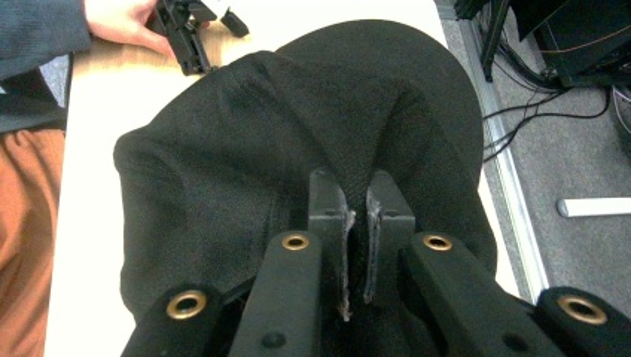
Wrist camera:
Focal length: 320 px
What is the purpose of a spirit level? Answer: A spirit level is used to check whether a surface is perfectly horizontal or vertical.
Would the point at (x=546, y=194) be farther from the viewpoint than the black cloth at (x=238, y=134)? Yes or no? Answer: Yes.
Depth difference? the point at (x=615, y=252) vs. the point at (x=17, y=189). Report lengths in feet. Answer in a sentence. Answer: Depth-wise, the point at (x=615, y=252) exceeds the point at (x=17, y=189) by 3.0 ft.
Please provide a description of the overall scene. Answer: A dark gripper with two fingers is positioned over a piece of black fabric that is bunched up between its fingertips. At the upper left, a person's hand is beside a black mechanical device, and the person's orange-brown clothing is visible along the left edge. Cables and a white cylindrical object can be seen on the right, beyond the edge of the table.
Tell me the distance between the point at (x=17, y=189) and the black cloth at (x=238, y=134). Report lengths in feet. Answer in a sentence. Answer: The distance of the point at (x=17, y=189) from the black cloth at (x=238, y=134) is about 1.3 ft.
Tell me: the point at (x=569, y=51) or the point at (x=506, y=78), which is nearer the camera? Answer in a sentence. Answer: For the point at (x=569, y=51) versus the point at (x=506, y=78), closer to the camera is the point at (x=569, y=51).
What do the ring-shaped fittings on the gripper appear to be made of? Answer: They appear to be made of a brass-coloured metal.
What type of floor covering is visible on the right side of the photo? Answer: Grey carpet
